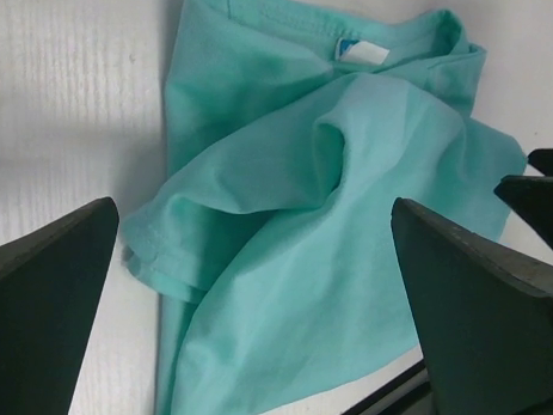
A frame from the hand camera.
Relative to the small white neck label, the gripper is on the left.
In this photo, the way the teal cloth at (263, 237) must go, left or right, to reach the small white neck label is right.
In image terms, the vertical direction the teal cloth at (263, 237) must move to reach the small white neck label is up.
